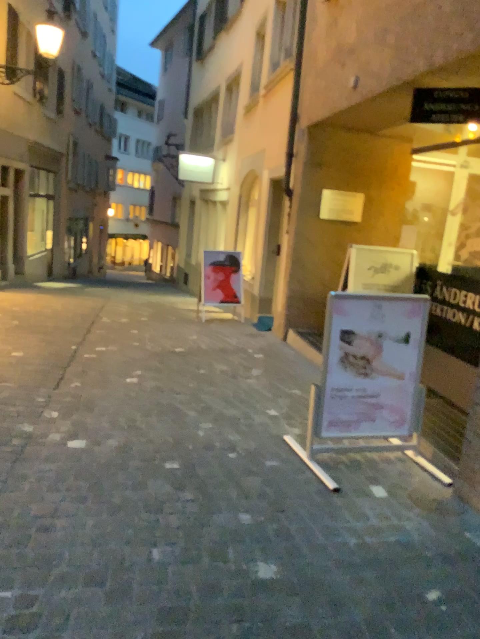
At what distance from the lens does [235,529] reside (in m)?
2.33

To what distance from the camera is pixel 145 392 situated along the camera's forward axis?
13.5 ft

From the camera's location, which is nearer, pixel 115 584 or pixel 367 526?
pixel 115 584

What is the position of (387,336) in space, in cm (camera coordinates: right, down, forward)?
(88, 15, 311)

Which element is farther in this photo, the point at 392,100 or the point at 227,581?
the point at 392,100

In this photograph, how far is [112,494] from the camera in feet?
8.30

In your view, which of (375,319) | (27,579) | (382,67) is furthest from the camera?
(382,67)

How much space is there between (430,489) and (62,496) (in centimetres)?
190

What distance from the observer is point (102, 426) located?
335cm

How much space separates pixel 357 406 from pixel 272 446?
580 mm

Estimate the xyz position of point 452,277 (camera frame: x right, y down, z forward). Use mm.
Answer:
(1822, -303, 4469)

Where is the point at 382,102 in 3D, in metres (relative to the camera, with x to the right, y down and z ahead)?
(1.18, -1.74, 4.32)

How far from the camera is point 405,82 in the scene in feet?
12.4

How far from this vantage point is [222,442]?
3.26m

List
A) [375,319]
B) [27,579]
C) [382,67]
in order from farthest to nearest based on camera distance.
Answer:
[382,67]
[375,319]
[27,579]

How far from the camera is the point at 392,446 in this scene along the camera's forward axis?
3.30m

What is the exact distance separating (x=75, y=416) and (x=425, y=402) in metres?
2.66

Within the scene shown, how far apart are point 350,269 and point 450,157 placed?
50.7 inches

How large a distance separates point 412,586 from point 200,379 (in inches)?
108

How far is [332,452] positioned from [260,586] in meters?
1.32

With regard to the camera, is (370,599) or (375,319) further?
(375,319)

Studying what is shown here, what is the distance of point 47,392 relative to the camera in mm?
3926

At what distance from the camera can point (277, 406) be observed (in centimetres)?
397
